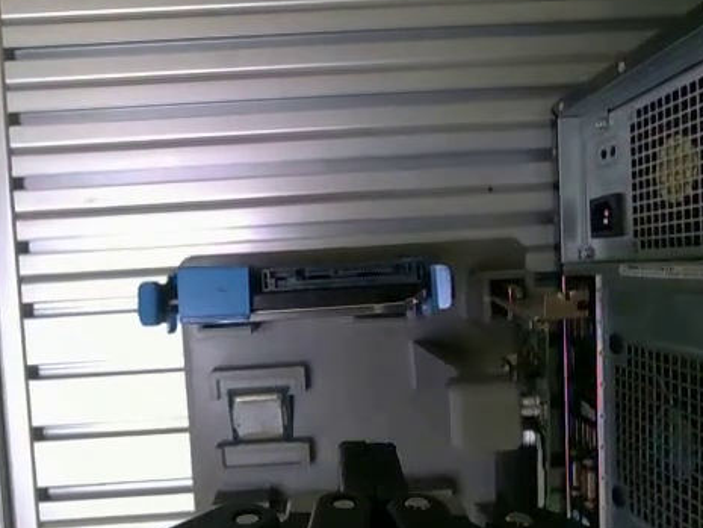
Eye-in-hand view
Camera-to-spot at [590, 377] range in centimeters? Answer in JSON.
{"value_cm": 34.2}
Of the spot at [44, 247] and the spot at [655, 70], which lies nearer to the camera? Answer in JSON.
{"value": "spot at [655, 70]"}
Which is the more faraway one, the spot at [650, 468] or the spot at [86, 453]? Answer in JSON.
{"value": "spot at [86, 453]"}
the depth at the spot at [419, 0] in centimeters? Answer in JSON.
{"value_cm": 38.4}
